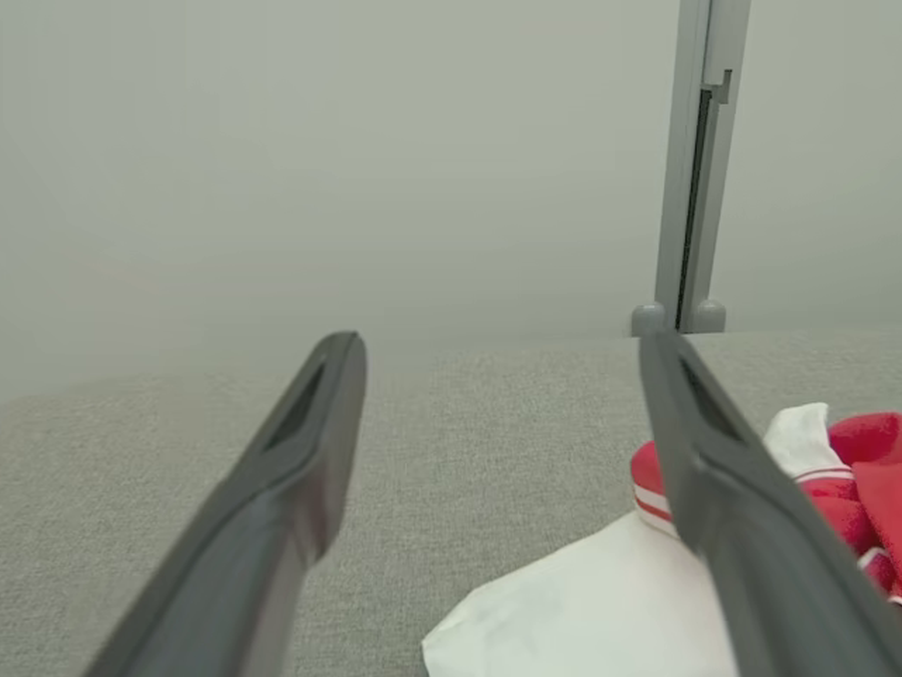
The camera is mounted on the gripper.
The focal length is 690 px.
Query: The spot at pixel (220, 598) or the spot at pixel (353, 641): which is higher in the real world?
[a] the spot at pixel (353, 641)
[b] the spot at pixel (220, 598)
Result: b
